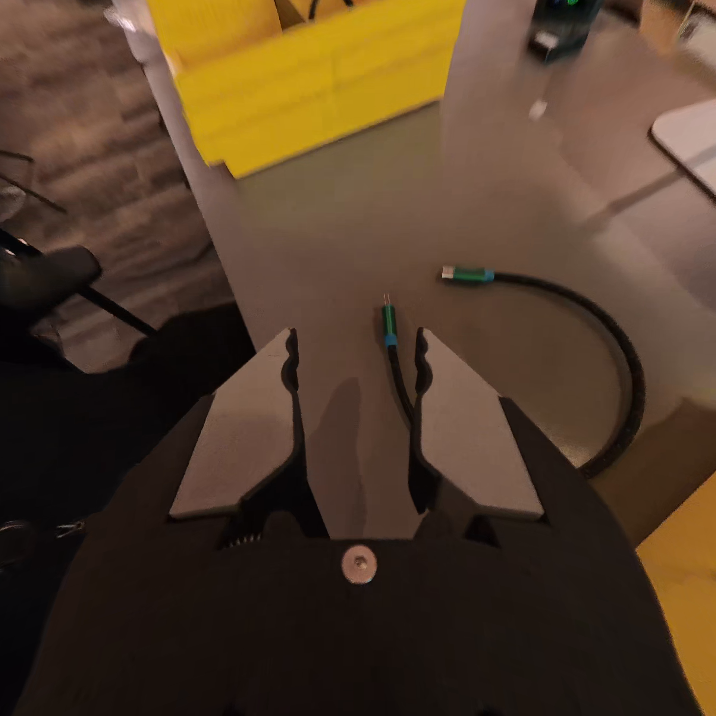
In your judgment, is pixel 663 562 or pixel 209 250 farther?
pixel 209 250

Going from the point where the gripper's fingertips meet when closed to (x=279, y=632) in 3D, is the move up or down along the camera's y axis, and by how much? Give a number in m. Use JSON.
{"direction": "down", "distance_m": 0.053}

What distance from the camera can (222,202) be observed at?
1.079 ft

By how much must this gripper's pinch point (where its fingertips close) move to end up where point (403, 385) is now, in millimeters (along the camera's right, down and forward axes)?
(35, 35, 75)

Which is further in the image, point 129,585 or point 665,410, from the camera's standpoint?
point 665,410

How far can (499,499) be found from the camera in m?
0.064

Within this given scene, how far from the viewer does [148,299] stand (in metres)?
1.240

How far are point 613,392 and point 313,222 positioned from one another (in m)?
0.296

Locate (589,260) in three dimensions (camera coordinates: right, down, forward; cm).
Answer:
(20.1, -8.5, 26.1)

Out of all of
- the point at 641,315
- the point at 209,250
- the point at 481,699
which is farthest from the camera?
the point at 209,250

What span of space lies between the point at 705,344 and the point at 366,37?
1.243ft

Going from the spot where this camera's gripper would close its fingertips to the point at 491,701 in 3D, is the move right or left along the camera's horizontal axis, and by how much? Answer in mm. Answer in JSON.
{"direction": "right", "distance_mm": 17}

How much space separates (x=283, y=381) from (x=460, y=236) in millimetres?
252

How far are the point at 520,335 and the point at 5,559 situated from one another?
0.405m

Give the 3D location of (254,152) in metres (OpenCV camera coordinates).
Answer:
(-0.111, -0.219, 0.321)

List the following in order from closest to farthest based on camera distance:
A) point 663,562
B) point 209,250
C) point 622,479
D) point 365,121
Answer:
point 663,562
point 622,479
point 365,121
point 209,250

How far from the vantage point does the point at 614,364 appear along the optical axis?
0.226 metres

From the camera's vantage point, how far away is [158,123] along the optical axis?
163.4 cm

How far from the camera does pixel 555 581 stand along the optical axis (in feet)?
0.168

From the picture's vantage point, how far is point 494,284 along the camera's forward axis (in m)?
0.261

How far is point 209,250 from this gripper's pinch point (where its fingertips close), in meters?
1.394

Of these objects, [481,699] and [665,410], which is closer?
[481,699]

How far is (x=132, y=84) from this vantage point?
185.7cm

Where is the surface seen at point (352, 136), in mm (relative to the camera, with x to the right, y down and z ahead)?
(-6, -258, 350)

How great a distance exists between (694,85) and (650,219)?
0.210 m

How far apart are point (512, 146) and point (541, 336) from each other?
0.224m

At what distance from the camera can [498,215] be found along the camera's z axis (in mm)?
288
